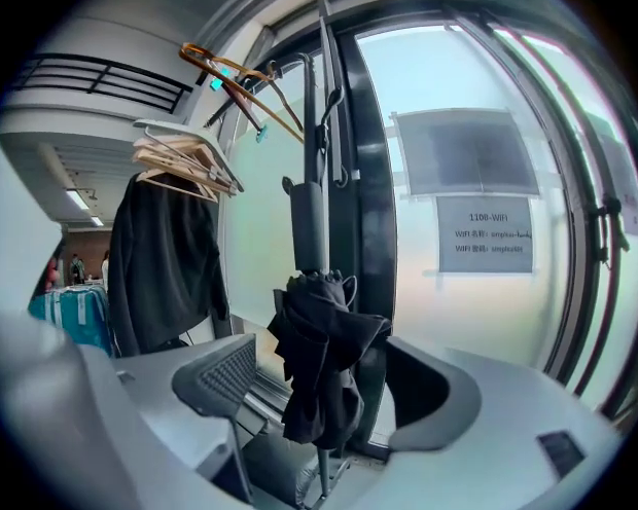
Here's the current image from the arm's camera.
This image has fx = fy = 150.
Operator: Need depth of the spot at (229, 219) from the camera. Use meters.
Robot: 0.913 m
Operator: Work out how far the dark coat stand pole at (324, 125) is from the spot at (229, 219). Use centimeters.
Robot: 93.7 cm
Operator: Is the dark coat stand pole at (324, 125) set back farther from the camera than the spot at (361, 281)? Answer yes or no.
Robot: no
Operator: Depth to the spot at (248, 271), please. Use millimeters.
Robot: 807 mm
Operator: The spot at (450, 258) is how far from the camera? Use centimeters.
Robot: 34.2 cm
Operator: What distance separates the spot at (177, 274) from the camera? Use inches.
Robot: 20.5 in
